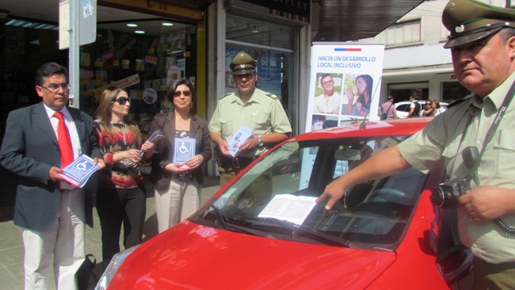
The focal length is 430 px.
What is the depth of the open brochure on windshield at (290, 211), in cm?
266.6
